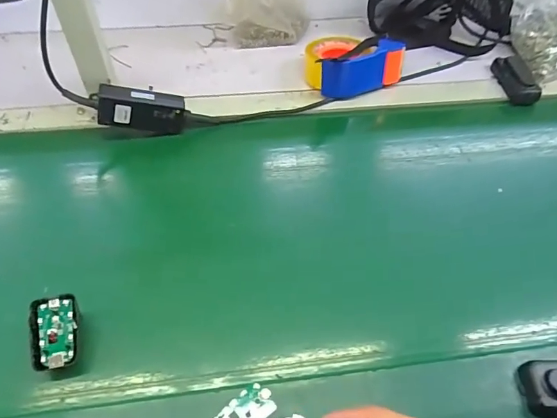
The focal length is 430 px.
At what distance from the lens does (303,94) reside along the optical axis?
70.5 centimetres

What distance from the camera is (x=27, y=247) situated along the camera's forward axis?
59.9 centimetres

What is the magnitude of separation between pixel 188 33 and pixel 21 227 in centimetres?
47.1

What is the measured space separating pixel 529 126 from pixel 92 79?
665mm

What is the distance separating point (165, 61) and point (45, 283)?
418mm

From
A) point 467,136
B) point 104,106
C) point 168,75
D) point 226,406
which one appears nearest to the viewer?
point 226,406

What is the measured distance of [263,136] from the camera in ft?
2.297

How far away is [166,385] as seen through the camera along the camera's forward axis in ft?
1.380

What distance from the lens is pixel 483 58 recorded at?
31.31 inches

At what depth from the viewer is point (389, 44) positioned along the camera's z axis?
27.25 inches

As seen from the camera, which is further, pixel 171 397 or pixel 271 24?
pixel 271 24

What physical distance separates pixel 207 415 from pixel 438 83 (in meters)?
0.625

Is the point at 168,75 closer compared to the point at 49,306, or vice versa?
the point at 49,306

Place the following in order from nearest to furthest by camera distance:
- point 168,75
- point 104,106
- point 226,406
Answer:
point 226,406, point 104,106, point 168,75

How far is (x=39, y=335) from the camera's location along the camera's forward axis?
417mm

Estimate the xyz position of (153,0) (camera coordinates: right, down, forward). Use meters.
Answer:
(-0.246, -0.408, 0.841)

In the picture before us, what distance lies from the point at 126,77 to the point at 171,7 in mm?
233

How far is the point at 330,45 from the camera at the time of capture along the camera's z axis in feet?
2.367

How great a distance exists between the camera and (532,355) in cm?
43.4

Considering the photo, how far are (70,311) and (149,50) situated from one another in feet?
1.711

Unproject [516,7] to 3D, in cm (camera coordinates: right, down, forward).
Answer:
(43.5, -36.8, 78.3)

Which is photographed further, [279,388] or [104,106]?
[104,106]

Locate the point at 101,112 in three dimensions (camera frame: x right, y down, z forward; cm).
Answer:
(-24.6, -13.4, 59.4)
